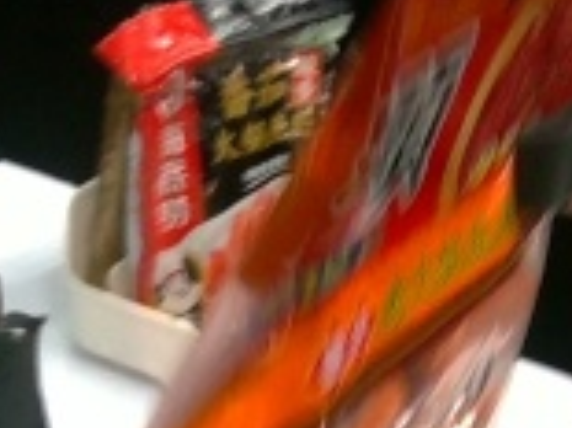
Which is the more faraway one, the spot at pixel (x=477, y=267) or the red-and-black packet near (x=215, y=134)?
the red-and-black packet near (x=215, y=134)
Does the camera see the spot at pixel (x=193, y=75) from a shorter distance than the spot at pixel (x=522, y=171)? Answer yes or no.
no
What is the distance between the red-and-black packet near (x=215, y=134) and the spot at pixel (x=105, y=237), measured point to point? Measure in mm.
88 millimetres
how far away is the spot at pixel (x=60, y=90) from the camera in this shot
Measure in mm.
1356 millimetres
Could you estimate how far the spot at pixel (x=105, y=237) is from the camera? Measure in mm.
452 millimetres
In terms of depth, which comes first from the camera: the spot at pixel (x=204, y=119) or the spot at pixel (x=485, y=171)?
the spot at pixel (x=485, y=171)
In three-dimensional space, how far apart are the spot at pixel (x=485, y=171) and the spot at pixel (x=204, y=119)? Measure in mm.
270 millimetres
